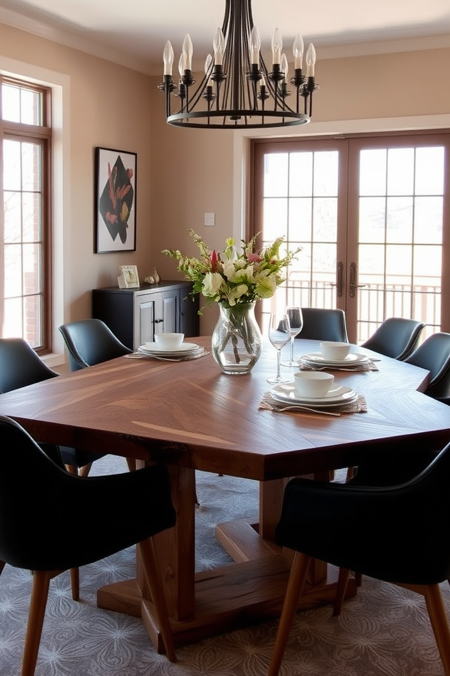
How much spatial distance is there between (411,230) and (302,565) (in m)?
3.82

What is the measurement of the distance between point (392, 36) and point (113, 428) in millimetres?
4070

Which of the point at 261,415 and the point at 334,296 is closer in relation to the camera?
the point at 261,415

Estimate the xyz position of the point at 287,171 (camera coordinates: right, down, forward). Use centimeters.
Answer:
(52, -137, 573)

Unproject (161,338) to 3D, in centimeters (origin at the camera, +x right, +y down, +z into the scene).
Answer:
(-29, 0, 325)

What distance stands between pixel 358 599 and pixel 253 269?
1.25 meters

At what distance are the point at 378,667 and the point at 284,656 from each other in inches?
11.1

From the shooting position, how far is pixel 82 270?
5313 mm

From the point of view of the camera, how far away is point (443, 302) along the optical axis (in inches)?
209

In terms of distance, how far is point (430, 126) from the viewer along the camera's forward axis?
5.02 metres

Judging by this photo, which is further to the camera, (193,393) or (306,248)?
(306,248)

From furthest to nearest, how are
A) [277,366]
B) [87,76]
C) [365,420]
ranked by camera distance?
[87,76] > [277,366] > [365,420]

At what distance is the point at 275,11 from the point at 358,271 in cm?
207

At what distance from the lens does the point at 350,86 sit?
5214mm

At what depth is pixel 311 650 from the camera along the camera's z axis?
90.0 inches

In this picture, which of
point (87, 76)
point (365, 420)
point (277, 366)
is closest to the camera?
point (365, 420)

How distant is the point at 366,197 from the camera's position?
17.9ft

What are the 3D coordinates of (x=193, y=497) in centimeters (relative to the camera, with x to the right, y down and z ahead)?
(-10, 52, 235)

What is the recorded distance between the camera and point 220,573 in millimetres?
2588

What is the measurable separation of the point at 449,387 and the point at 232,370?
3.38ft

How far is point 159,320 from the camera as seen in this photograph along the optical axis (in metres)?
5.49

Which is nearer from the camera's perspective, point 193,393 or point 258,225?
point 193,393

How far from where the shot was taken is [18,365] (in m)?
3.03
